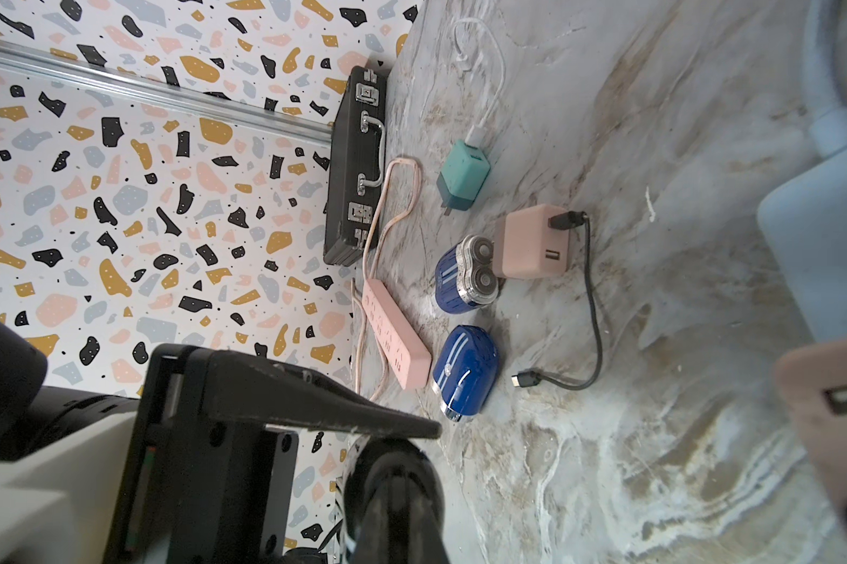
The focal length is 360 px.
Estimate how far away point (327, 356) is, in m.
0.818
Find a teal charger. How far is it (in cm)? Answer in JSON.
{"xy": [466, 168], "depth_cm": 31.4}
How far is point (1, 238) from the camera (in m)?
0.642
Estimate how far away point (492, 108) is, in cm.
32.3
